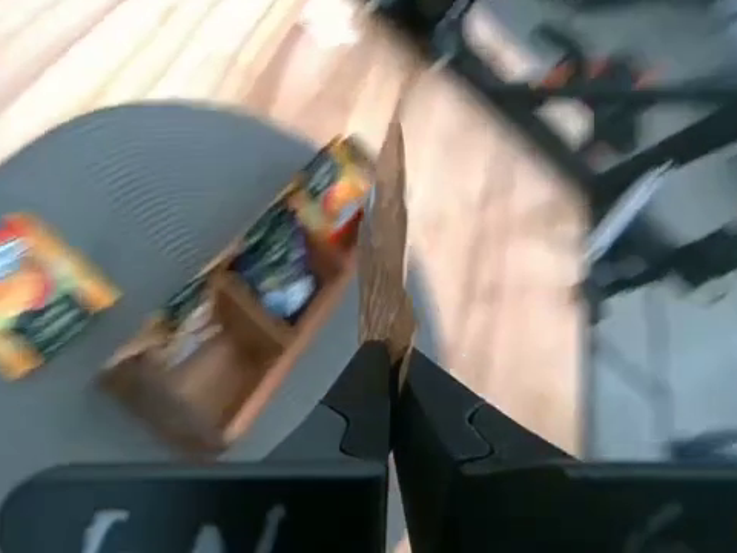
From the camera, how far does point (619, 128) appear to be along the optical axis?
0.701 m

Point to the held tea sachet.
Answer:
[384, 231]

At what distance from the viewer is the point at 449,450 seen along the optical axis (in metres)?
0.062

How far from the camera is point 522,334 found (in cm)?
54.9

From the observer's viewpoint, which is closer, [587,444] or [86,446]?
[86,446]

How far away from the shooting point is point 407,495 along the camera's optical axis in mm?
84

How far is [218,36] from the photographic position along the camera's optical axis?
429mm

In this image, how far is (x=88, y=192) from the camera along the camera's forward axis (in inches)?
12.28

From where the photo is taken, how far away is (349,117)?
49.8 centimetres

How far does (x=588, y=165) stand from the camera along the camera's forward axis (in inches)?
29.47

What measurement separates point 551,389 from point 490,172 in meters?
0.266

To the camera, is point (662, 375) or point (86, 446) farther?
point (662, 375)

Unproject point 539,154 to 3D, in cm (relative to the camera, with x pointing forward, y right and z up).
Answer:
(71.5, 24.1, 17.2)

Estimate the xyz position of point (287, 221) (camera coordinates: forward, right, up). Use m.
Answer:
(0.334, -0.055, 0.037)

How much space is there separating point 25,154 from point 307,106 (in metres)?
0.246

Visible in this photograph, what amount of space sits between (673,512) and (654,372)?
2.740 m

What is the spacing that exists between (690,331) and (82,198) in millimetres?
3191

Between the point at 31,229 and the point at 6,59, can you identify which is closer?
the point at 31,229
